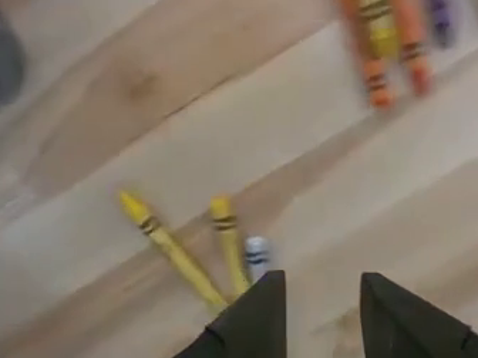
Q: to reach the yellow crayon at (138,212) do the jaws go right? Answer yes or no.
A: No.
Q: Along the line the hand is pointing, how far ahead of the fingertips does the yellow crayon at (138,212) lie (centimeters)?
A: 10.4 centimeters from the fingertips.
